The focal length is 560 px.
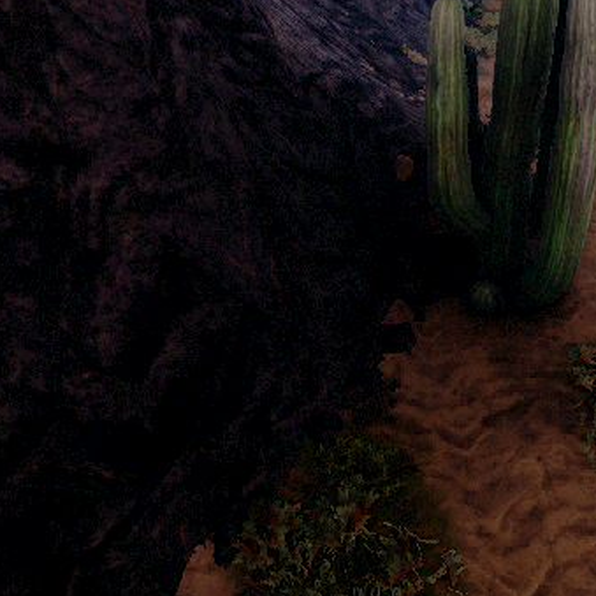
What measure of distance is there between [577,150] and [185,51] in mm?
3328

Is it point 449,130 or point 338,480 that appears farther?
point 449,130

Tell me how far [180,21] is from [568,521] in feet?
16.6

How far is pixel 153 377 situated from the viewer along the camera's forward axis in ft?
13.8

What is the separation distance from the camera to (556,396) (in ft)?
15.1

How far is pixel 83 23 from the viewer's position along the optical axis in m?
4.23

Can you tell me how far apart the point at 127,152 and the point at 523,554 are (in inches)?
154

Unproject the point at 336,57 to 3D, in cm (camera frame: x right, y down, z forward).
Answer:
(59, -335, 801)

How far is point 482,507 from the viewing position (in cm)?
387

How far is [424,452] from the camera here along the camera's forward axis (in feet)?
14.4

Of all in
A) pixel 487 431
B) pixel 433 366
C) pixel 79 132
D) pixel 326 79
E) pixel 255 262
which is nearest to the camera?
pixel 79 132

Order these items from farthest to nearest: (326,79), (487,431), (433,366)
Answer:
(326,79), (433,366), (487,431)

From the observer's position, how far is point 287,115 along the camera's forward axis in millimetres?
5970

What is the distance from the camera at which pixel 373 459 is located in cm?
423

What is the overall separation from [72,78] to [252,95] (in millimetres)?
1907

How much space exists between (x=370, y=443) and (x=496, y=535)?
3.77 feet

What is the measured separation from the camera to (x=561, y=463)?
4.02 meters

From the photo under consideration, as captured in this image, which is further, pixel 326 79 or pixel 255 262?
pixel 326 79

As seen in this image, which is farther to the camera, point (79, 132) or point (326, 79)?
point (326, 79)

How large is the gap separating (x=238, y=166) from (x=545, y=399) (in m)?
3.33

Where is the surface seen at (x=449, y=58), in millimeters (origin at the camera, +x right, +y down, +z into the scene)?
(1197, -1845, 4346)

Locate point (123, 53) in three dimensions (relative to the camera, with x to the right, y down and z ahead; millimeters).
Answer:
(-1253, -1796, 4411)

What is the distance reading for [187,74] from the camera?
487 cm
